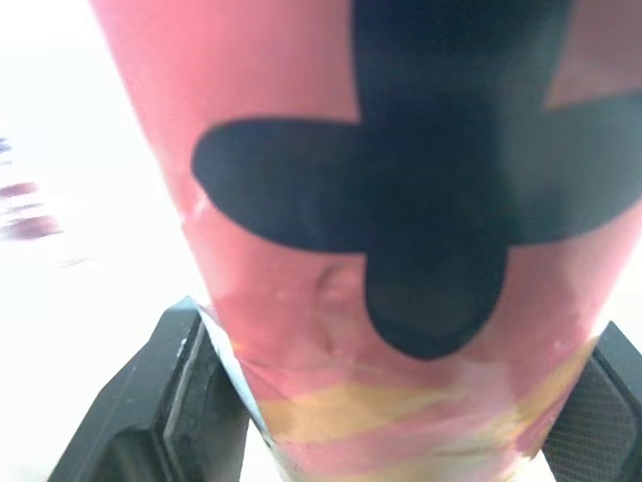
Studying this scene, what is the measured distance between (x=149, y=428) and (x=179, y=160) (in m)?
0.036

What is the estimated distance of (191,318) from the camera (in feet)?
0.236

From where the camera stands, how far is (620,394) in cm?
6.1

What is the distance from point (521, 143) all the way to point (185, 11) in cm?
4.2

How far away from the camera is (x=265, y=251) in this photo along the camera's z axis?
0.210ft

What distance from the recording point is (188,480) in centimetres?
6.0

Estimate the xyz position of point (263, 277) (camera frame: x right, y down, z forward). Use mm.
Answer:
(-9, 6, 67)

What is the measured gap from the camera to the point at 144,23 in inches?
2.00

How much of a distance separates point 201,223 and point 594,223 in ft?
0.186

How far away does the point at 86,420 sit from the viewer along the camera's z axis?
5.9 centimetres

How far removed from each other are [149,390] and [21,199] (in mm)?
311

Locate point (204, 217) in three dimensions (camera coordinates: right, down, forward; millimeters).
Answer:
(-17, -3, 64)

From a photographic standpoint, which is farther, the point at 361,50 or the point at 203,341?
the point at 203,341

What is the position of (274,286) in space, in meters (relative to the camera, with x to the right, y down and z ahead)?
(-0.007, 0.007, 0.067)

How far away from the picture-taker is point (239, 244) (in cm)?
6.5

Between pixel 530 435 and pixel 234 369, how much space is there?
0.153 feet

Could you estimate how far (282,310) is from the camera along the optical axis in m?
0.069

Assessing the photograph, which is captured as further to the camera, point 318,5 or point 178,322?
point 178,322

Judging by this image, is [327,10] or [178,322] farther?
[178,322]

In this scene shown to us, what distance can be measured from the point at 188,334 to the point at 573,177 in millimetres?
60

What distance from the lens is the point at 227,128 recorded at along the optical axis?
5.5cm
